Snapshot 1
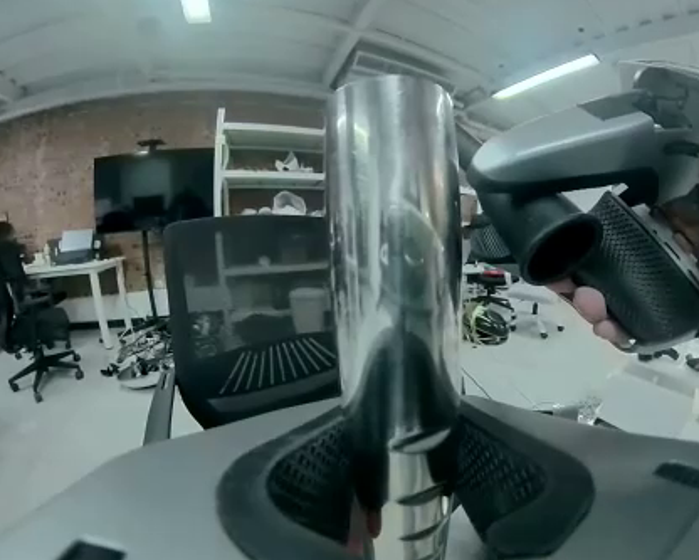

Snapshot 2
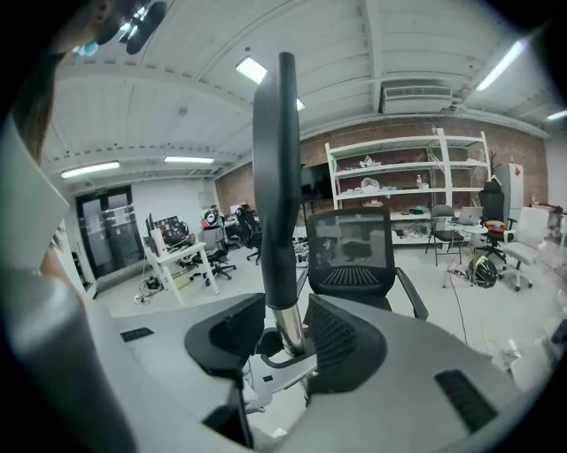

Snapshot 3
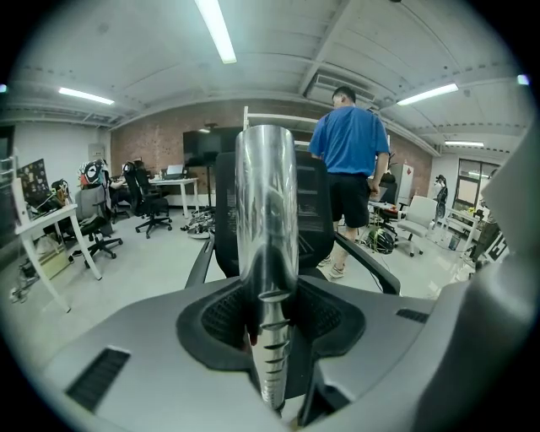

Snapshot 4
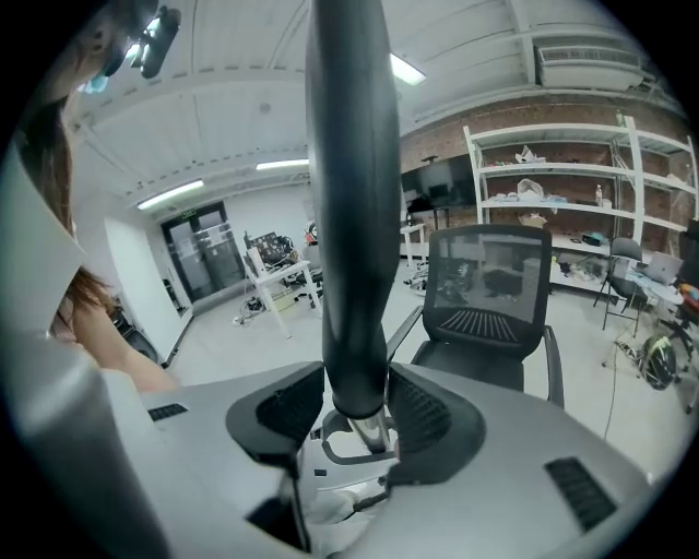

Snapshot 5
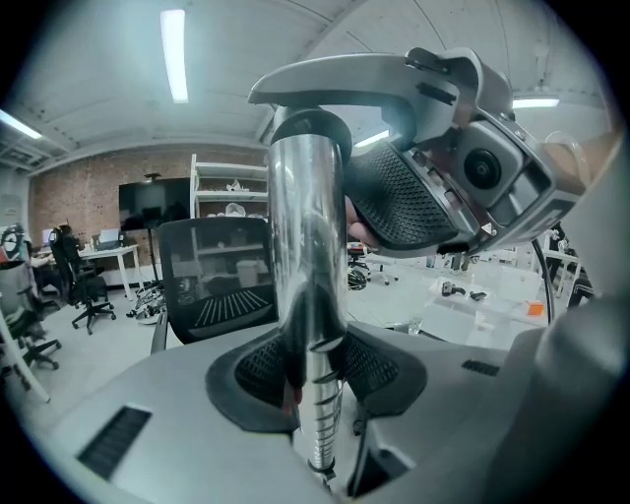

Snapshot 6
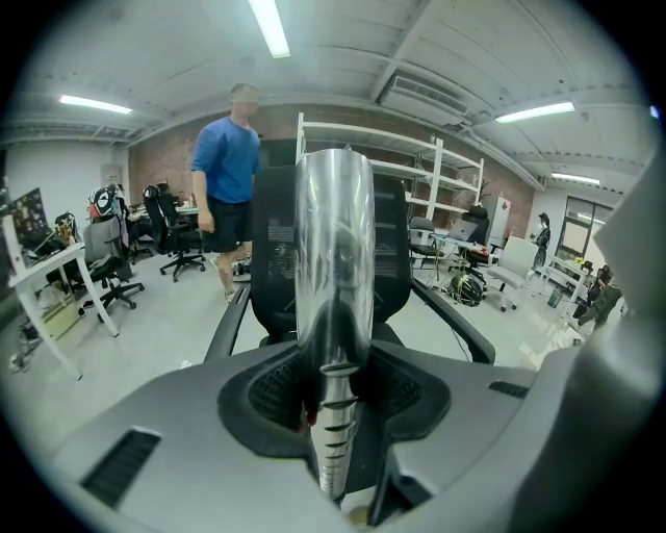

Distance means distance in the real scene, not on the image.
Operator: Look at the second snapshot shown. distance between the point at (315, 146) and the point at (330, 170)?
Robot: 1.19 m
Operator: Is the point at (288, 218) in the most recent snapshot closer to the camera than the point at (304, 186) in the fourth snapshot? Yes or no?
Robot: yes
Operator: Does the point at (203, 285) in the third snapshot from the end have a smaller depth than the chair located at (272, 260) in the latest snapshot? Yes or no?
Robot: no
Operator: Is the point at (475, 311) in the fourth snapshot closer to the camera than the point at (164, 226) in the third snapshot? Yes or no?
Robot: yes
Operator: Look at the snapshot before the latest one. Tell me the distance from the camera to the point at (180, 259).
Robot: 0.48 m
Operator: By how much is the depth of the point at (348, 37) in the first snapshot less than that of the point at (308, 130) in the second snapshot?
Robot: 0.91 m
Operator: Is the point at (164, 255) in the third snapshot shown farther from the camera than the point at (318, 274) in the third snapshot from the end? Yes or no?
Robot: no
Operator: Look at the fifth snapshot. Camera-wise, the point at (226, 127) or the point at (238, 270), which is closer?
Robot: the point at (238, 270)
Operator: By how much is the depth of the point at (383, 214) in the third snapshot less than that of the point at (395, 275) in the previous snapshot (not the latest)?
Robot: 0.87 m
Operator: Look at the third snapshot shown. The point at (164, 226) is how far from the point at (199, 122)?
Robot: 2.47 m
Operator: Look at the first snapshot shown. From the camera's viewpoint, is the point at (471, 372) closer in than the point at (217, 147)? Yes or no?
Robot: yes
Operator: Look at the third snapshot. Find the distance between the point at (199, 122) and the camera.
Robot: 2.46 m
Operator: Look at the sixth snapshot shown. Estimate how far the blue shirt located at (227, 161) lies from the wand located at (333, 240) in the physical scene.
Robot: 1.16 m
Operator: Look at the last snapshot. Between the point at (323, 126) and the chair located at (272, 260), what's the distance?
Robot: 2.28 m
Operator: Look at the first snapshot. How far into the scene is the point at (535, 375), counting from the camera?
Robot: 1.44 m
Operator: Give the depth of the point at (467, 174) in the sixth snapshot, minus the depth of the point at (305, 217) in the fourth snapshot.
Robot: -2.86 m
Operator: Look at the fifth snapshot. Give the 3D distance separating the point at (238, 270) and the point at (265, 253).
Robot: 0.15 m
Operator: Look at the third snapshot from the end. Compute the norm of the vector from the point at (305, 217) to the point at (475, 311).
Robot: 5.79 m
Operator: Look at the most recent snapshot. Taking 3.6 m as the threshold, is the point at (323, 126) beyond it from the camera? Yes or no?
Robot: no
